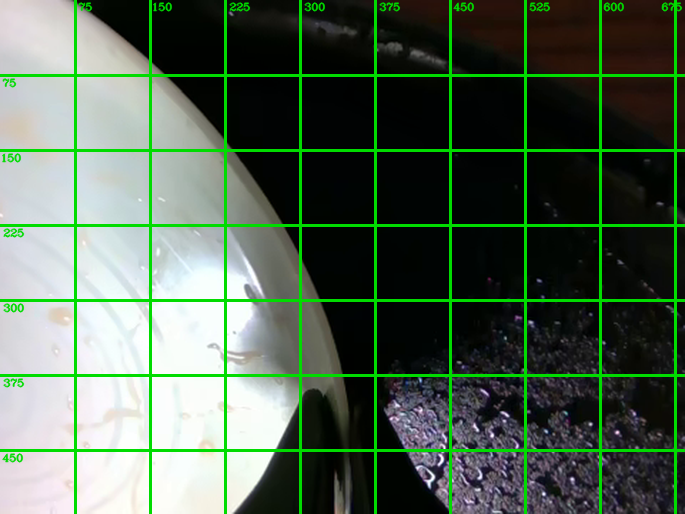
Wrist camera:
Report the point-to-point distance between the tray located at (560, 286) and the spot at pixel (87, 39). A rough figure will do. I get 10 centimeters.
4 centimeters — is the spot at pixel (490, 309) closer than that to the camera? No.
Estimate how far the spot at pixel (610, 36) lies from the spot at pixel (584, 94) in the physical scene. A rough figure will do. Close to 1 centimeter.
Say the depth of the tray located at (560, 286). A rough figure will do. 9 centimeters or so.
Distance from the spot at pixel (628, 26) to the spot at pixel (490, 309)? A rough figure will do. About 6 centimeters.
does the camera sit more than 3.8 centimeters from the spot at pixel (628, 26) Yes.
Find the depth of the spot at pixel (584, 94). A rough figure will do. About 9 centimeters.
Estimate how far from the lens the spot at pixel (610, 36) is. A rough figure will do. 9 centimeters or so.
